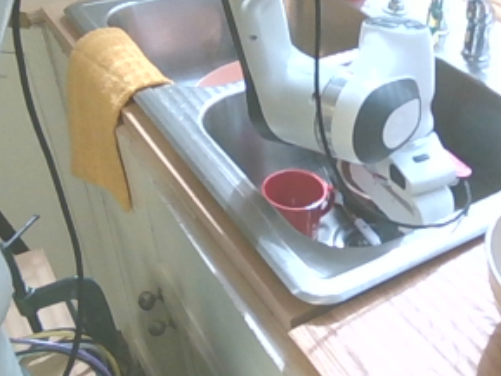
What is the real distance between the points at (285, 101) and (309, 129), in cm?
4.0
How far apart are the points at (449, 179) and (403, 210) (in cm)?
7.7
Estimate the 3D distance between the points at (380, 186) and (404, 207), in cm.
6.2
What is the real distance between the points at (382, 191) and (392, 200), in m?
0.027
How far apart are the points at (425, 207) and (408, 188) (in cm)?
3.2
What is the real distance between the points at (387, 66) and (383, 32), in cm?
4.2
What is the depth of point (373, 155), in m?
0.681
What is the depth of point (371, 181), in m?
0.874
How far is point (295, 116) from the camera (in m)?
0.698
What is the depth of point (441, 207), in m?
0.764
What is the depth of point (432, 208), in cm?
76.1
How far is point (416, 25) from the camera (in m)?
0.717
